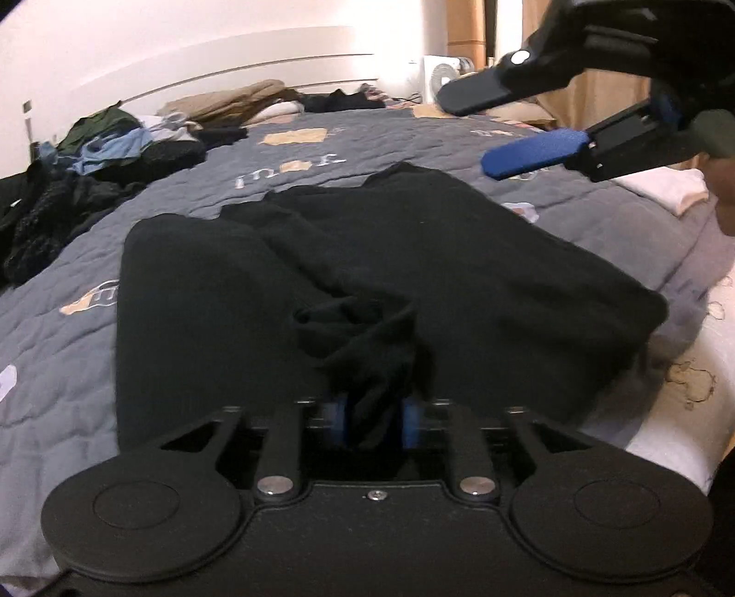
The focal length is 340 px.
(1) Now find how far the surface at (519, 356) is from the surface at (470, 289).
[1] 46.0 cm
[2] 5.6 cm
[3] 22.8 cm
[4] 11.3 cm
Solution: [2] 5.6 cm
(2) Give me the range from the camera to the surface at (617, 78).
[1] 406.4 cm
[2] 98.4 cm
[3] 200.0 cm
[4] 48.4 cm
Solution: [2] 98.4 cm
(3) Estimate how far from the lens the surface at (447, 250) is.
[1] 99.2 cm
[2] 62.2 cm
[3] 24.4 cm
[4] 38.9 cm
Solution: [3] 24.4 cm
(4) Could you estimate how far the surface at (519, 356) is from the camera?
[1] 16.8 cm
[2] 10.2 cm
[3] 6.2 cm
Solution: [1] 16.8 cm
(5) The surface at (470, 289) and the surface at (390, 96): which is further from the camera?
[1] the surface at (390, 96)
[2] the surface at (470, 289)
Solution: [1] the surface at (390, 96)
